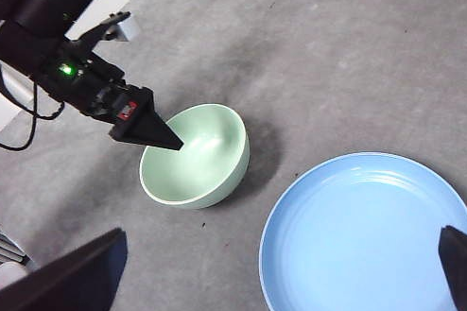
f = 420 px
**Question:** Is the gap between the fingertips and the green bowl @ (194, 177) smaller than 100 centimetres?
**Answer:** yep

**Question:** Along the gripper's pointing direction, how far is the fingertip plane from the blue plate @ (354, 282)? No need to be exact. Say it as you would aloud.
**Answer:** twenty-one centimetres

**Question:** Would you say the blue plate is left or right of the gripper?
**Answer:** right

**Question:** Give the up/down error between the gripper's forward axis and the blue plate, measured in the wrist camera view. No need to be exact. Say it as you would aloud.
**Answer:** down: nineteen centimetres

